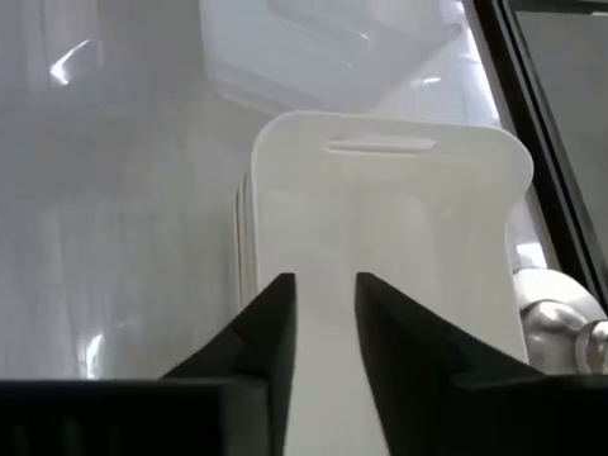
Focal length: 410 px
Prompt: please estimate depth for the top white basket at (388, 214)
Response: That's 27.8 cm.

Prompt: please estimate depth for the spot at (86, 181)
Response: That's 26.3 cm.

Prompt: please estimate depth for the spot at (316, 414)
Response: That's 24.9 cm.

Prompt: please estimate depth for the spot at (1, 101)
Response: That's 26.0 cm.

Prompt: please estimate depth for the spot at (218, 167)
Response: That's 29.1 cm.

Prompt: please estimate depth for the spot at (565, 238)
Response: That's 35.0 cm.

